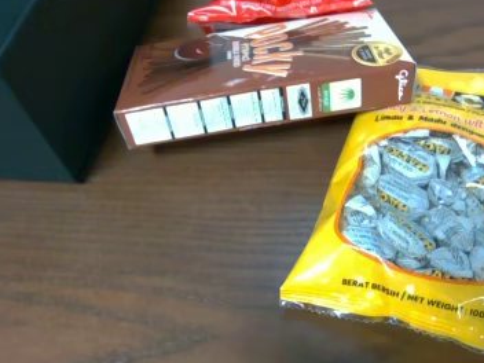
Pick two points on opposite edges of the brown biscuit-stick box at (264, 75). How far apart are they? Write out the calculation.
True span ≈ 14.2 cm
Endpoints: (120, 98), (405, 53)
Span in pixels = √((405 − 120)² + (98 − 53)²) = 289 px
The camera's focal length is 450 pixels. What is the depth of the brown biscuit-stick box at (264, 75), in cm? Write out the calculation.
Depth = focal length × true span / span in pixels = 450 × 14.2 / 289 = 22.1 cm
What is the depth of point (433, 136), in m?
0.20
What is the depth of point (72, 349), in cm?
19.4
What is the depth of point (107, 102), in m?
0.26
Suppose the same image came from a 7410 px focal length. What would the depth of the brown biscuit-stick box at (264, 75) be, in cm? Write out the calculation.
Depth = focal length × true span / span in pixels = 7410 × 14.2 / 289 = 364.1 cm
